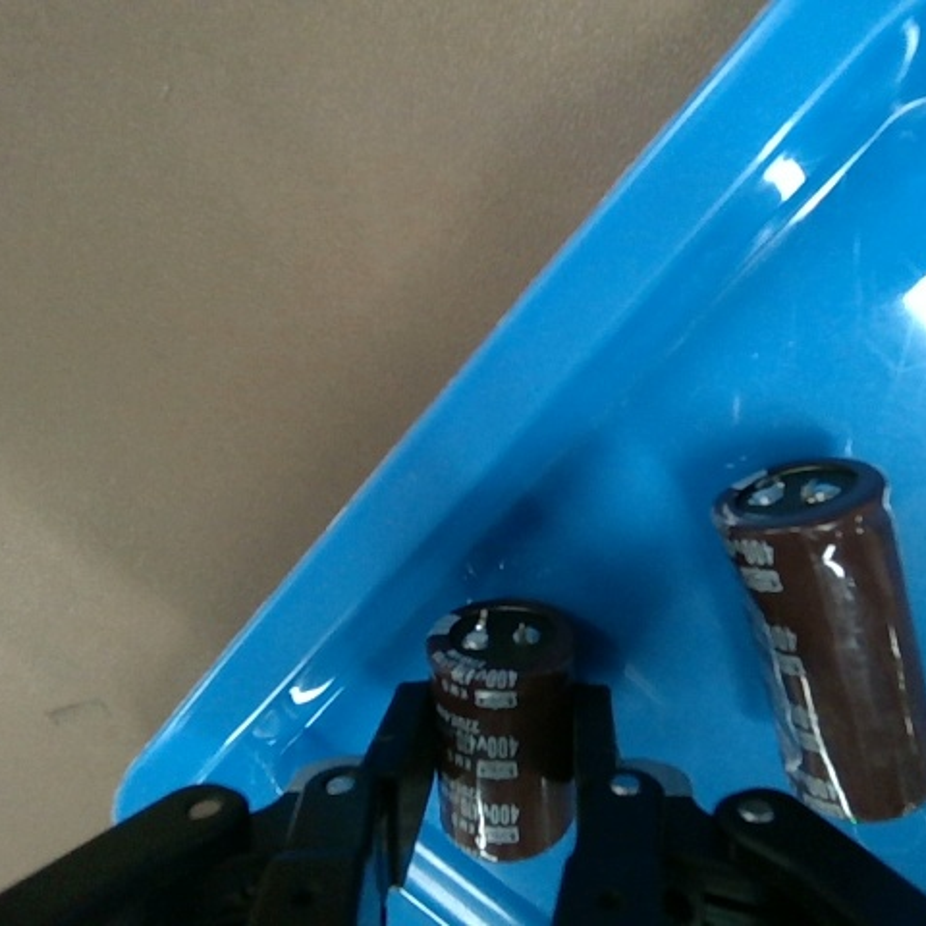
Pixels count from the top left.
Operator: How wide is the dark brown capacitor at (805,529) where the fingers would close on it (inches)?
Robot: Something like 1.0 inches.
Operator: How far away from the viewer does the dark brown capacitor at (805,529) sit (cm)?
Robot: About 12.1 centimeters from the camera.
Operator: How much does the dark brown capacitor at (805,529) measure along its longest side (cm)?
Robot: around 6.7 centimeters
